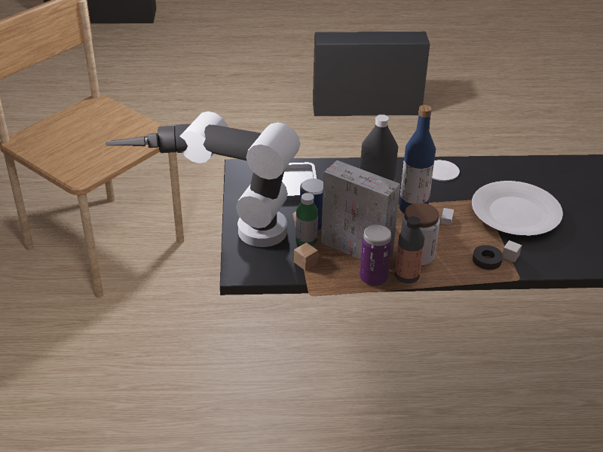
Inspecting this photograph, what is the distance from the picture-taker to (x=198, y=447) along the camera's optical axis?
249.3 cm

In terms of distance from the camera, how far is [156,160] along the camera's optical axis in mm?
3610

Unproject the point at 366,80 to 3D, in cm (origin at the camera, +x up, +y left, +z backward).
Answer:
(62.7, -28.2, -380.0)

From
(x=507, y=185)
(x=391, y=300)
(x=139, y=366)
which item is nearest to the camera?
(x=507, y=185)

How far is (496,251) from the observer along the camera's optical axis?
214.1cm

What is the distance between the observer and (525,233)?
2204 millimetres

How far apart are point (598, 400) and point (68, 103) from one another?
2576 millimetres

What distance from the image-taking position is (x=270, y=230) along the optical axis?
2.17 m

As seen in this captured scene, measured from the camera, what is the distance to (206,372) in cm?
271.4

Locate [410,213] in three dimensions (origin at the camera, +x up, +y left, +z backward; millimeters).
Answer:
(29, -256, -2069)

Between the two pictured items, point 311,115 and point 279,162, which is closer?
point 279,162

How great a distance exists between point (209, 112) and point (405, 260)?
2.123ft

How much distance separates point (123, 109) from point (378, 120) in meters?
1.27

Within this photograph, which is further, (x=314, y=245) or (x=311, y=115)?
(x=311, y=115)

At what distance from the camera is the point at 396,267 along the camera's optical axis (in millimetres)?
2071

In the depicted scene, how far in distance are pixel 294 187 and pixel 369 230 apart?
41.3 cm

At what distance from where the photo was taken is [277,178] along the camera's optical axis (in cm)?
206.5
